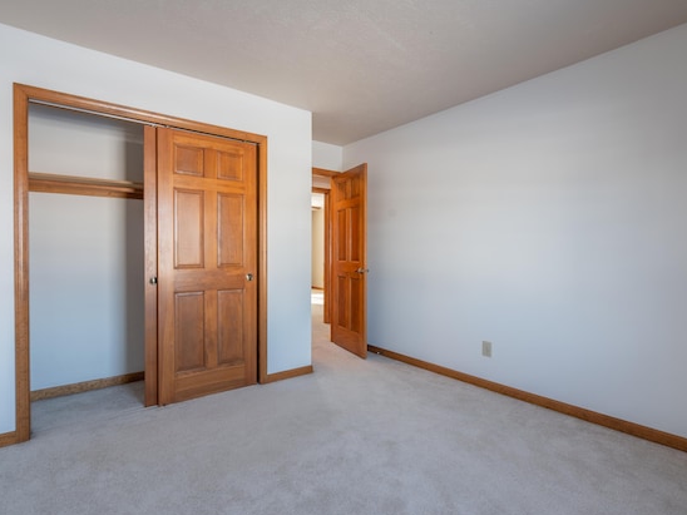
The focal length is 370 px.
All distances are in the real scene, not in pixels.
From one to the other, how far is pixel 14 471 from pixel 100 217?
2.04 m

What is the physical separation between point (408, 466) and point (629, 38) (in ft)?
9.86

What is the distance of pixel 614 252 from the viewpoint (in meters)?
2.59

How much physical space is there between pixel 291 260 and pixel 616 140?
107 inches

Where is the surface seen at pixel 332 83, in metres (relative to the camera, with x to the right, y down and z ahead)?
(-0.09, -1.42, 3.01)

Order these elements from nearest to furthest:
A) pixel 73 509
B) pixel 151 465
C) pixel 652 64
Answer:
1. pixel 73 509
2. pixel 151 465
3. pixel 652 64

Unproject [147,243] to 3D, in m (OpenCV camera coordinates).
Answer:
(-1.51, -0.11, 2.82)

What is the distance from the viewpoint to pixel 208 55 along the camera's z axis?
260 cm

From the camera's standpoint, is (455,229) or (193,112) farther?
(455,229)

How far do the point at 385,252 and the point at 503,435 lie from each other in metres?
2.34

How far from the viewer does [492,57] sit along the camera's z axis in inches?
103

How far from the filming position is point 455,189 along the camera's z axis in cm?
360

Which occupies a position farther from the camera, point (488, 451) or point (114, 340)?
point (114, 340)

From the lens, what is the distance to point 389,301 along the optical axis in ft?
14.1

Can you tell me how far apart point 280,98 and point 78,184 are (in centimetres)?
188

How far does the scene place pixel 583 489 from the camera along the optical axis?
1888mm

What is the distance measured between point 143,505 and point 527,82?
12.4ft

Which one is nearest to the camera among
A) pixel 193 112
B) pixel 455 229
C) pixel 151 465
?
pixel 151 465

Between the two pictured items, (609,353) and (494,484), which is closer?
(494,484)

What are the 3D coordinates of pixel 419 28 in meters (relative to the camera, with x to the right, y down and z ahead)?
(0.46, -1.40, 2.27)

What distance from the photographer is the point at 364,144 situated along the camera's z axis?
4.63 meters

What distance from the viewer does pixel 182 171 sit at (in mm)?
2952

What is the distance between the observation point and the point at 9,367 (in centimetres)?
225
